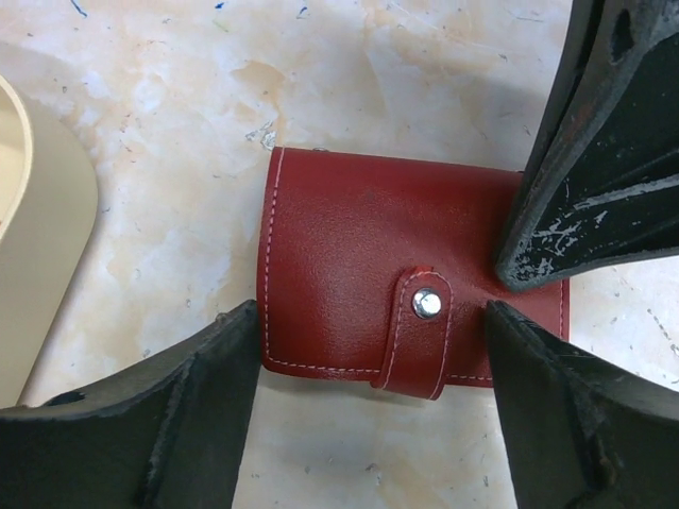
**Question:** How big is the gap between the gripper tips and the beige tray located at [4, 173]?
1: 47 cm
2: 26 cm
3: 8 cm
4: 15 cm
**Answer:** 4: 15 cm

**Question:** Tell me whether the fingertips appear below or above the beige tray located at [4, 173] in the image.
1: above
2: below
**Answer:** 2: below

